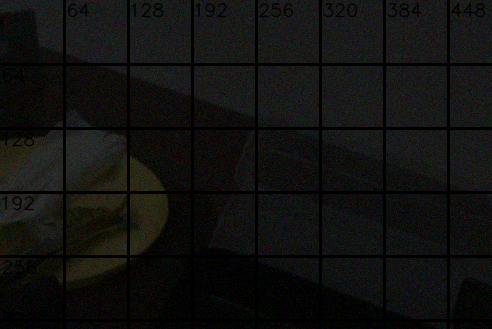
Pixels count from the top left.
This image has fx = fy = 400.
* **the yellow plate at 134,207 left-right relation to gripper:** left
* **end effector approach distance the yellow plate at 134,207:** 10 inches
